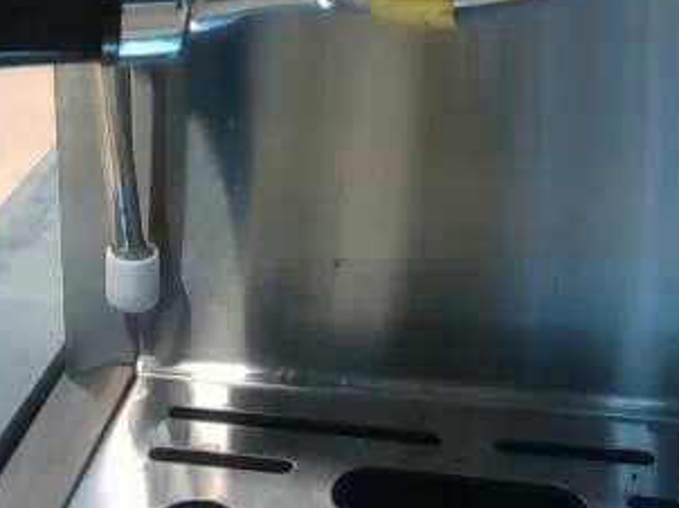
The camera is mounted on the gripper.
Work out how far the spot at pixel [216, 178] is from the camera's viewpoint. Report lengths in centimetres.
It's roughly 33.0 centimetres from the lens.

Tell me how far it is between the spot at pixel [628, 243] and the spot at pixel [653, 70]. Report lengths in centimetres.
It's about 4.3 centimetres.

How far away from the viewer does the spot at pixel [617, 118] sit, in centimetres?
It's roughly 30.7 centimetres from the lens.

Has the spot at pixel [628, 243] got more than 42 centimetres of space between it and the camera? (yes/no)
no

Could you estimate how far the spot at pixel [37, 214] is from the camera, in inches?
17.3 inches from the camera.

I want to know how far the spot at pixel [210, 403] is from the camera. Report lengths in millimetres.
341 millimetres from the camera.

